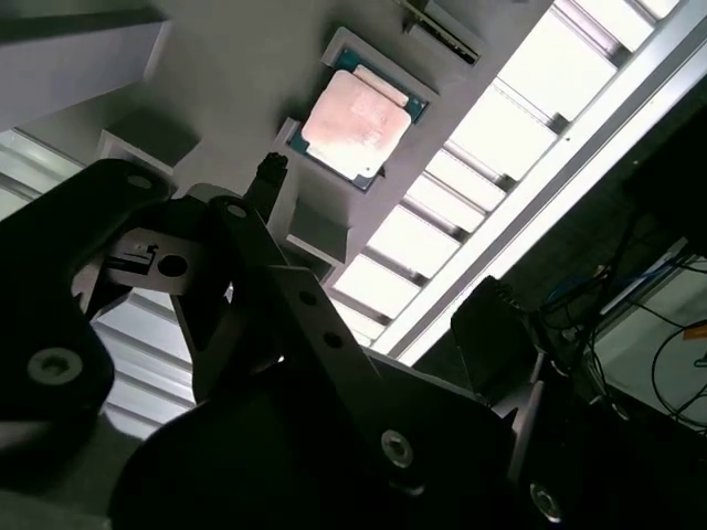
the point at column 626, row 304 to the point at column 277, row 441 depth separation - 42.4 in
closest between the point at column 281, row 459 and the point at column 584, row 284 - the point at column 281, row 459
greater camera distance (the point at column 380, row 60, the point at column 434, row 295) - the point at column 434, row 295
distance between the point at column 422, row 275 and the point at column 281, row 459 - 9.0 in
